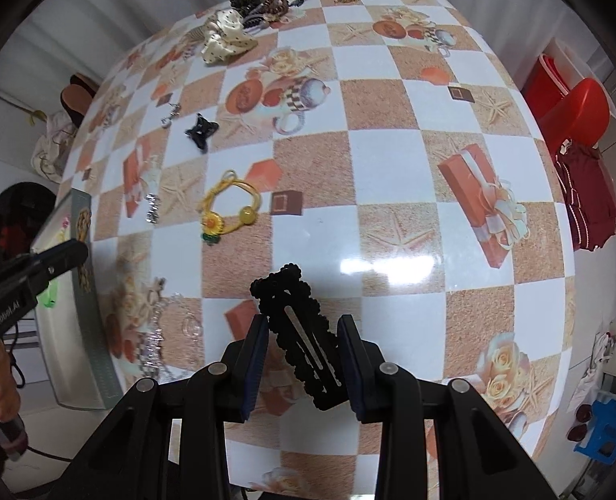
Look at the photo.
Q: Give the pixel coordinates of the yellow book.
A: Not visible.
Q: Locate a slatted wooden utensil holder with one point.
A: Not in this picture.
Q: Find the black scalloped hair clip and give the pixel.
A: x=298, y=332
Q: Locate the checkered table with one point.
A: x=388, y=180
